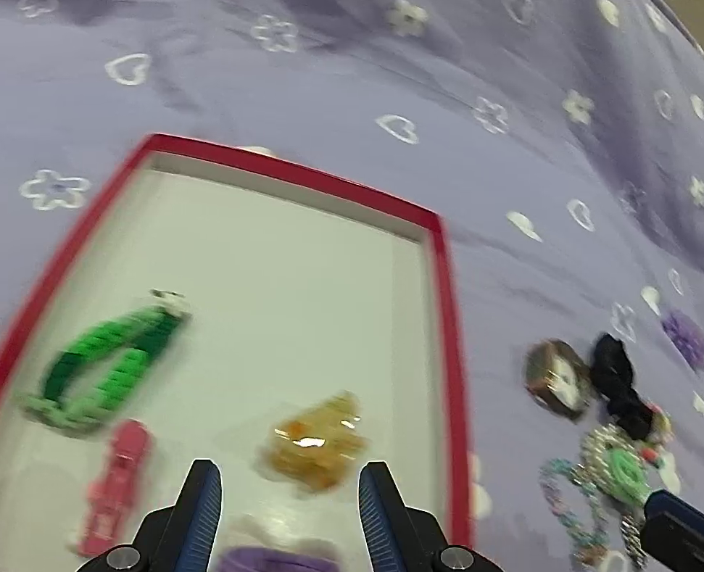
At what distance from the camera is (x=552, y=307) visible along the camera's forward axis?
0.34 meters

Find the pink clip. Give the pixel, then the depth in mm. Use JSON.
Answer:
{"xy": [118, 486], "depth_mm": 142}

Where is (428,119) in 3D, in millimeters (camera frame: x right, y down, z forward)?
(79, -166, 421)

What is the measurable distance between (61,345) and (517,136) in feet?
1.60

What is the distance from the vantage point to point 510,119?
0.48 m

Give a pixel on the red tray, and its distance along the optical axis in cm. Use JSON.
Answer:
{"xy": [448, 349], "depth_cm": 24.6}

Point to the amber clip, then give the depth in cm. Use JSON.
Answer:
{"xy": [317, 443], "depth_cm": 17.8}

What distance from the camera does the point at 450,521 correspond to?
0.18 m

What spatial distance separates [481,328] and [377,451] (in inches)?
5.10

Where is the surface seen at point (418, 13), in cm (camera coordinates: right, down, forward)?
(8.0, -29.2, 41.1)

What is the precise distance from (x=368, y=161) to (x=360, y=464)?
245 millimetres

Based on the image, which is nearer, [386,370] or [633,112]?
[386,370]

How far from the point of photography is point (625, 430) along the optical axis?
0.27 meters

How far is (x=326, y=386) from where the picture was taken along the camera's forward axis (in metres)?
0.22

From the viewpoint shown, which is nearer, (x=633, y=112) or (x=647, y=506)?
(x=647, y=506)

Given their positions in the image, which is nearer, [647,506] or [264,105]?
[647,506]

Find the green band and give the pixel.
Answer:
[100,370]

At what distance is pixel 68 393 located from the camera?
0.16 meters

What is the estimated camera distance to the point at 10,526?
0.389 feet

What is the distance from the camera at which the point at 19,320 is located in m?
0.16

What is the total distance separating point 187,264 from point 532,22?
1.601 ft
